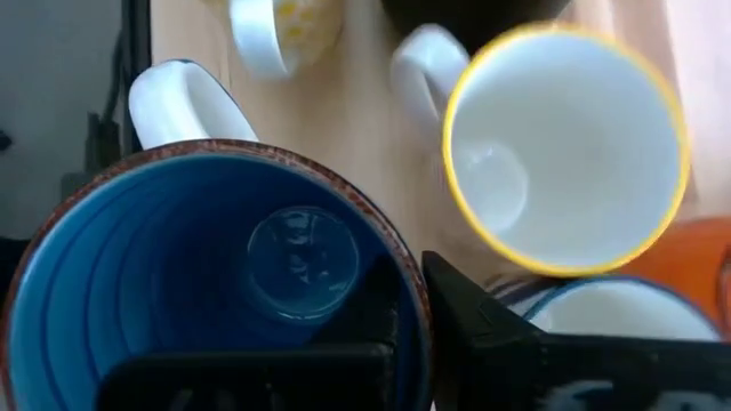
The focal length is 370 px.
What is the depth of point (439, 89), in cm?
14.4
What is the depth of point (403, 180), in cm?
27.3
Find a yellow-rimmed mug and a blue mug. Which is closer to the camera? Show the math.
Yellow-rimmed mug: at (554, 112), depth ≈ 16.0 cm
Blue mug: at (130, 289), depth ≈ 10.9 cm
Comparison: 10.9 < 16.0
Answer: blue mug
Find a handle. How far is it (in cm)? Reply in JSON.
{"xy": [430, 62], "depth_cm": 13.9}
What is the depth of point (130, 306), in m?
0.11
